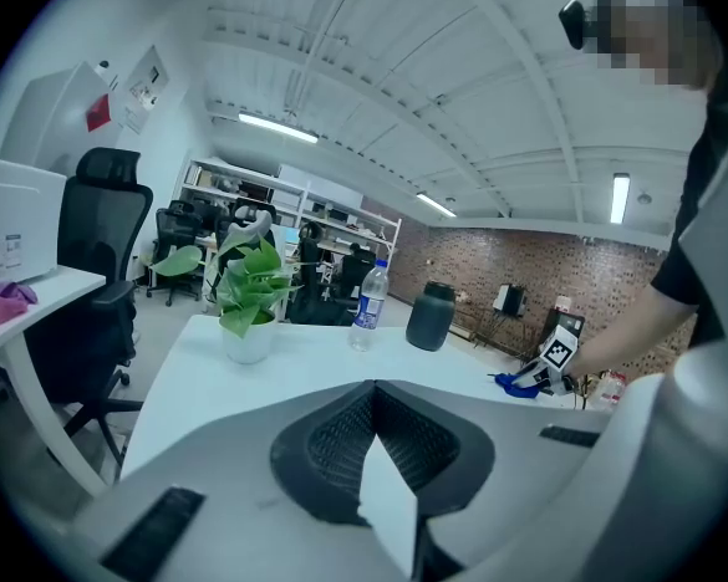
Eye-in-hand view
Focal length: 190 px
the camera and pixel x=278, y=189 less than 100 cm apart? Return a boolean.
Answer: false
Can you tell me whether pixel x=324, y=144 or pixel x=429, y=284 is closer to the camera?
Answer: pixel x=429, y=284
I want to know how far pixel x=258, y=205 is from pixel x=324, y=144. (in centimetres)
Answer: 248 cm
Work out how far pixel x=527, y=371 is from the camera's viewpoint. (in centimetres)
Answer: 40 cm
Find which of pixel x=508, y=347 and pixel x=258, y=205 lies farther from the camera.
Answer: pixel x=508, y=347
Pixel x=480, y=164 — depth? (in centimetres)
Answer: 232 cm
